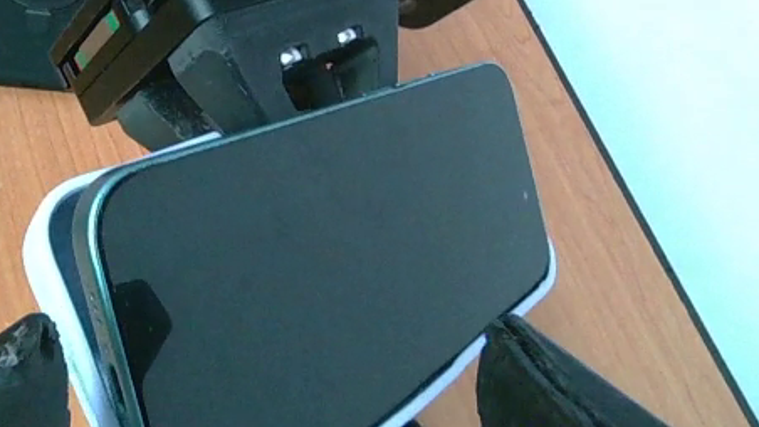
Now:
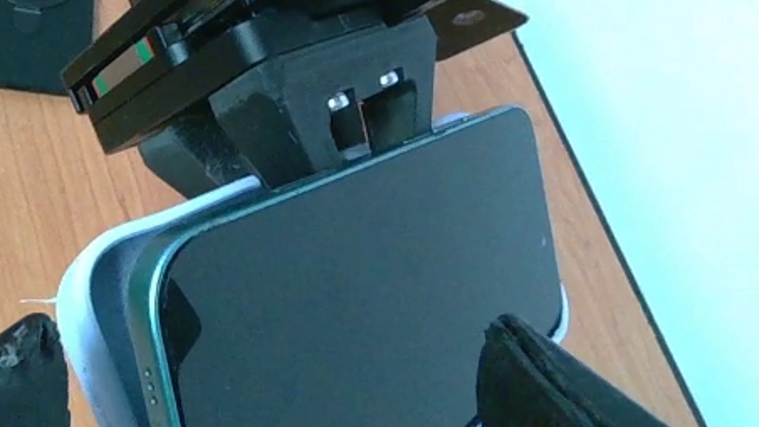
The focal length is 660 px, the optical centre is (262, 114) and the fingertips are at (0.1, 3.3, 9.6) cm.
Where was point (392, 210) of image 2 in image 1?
[350, 158]
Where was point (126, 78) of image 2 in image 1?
[100, 49]
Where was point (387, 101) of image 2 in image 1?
[351, 61]
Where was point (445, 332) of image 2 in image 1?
[415, 276]
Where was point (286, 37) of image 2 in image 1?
out of view
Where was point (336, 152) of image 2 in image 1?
[290, 104]
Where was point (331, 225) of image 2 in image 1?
[283, 171]
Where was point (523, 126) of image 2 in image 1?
[499, 84]
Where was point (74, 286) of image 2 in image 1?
[36, 241]
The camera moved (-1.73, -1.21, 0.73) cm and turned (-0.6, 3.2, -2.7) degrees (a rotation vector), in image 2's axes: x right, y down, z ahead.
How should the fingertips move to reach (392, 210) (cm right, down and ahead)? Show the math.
Same point in image 1: (350, 158)
Lens distortion: small
With the camera's turn undone = (350, 158) rotated by (0.6, -3.2, 2.7) degrees = (311, 154)
Disparity in x = 311 - 392 = -81 px
Pixels from centre = 311 - 262 = 49 px
Depth = (focal length × move right - pixels from centre × move ahead) / disparity = (660 × (-1.73) - 49 × 0.73) / (-81) = (-1141.8 - 35.77) / (-81) = -1177.57 / (-81) = 14.5 cm
Right of the camera = (x - centre x) × depth / focal length = (392 - 262) × 14.5 / 660 = 2.9 cm
Down from the camera = (y - centre y) × depth / focal length = (210 - 114) × 14.5 / 660 = 2.1 cm
From the fingertips = (right, down, depth) - fingertips = (2.9, 2.1, 14.5) - (0.1, 3.3, 9.6) = (2.8, -1.2, 4.9) cm
Between the fingers? no
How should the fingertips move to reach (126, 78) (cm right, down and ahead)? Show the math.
Same point in image 1: (100, 49)
Lens distortion: small
With the camera's turn undone = (100, 49) rotated by (0.6, -3.2, 2.7) degrees = (64, 32)
Disparity in x = 64 - 126 = -62 px
Pixels from centre = 64 - 262 = -198 px
Depth = (focal length × move right - pixels from centre × move ahead) / disparity = (660 × (-1.73) - (-198) × 0.73) / (-62) = (-1141.8 - (-144.54)) / (-62) = -997.26 / (-62) = 16.1 cm
Right of the camera = (x - centre x) × depth / focal length = (126 - 262) × 16.1 / 660 = -3.3 cm
Down from the camera = (y - centre y) × depth / focal length = (78 - 114) × 16.1 / 660 = -0.9 cm
From the fingertips = (right, down, depth) - fingertips = (-3.3, -0.9, 16.1) - (0.1, 3.3, 9.6) = (-3.4, -4.2, 6.5) cm
Between the fingers? no
